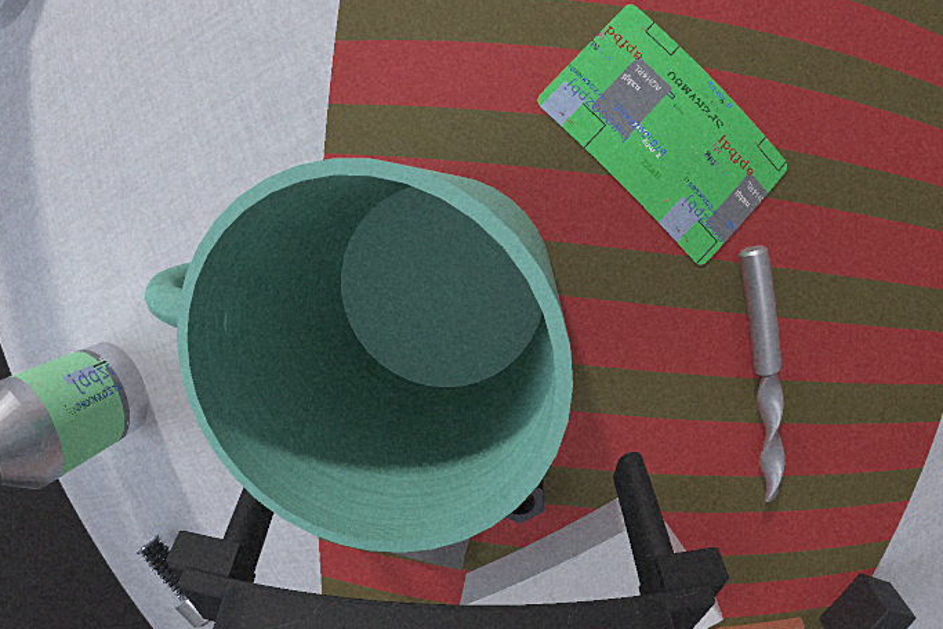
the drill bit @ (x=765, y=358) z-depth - 16.0 cm.
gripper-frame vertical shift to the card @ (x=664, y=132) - 9.0 cm up.
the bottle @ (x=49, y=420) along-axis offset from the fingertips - 0.6 cm.
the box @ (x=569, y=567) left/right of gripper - Right.
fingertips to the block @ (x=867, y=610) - 24.2 cm.
